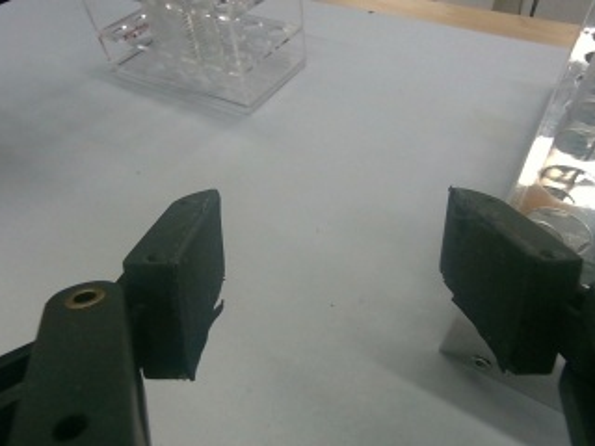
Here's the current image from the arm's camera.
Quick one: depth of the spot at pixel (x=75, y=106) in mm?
The camera is 322 millimeters from the spot at pixel (x=75, y=106).
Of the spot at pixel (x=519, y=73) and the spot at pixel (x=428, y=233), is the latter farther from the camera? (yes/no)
no
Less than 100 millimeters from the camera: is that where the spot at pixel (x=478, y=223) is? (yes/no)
yes
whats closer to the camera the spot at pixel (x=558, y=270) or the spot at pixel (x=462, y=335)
The closer one is the spot at pixel (x=558, y=270).
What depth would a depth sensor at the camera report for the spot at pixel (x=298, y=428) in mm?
Roughly 157 millimeters from the viewpoint.
